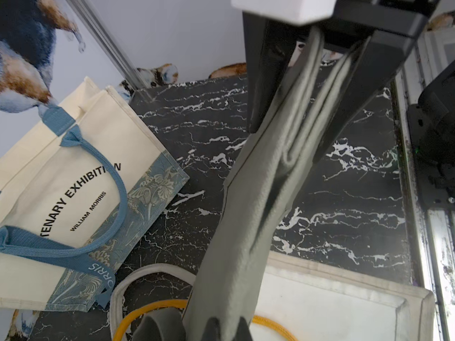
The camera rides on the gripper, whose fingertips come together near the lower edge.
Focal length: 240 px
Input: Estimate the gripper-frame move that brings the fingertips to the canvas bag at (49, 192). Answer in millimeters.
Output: 266 millimeters left, then 69 millimeters down, then 257 millimeters forward.
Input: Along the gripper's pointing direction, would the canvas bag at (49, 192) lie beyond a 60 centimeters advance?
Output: No
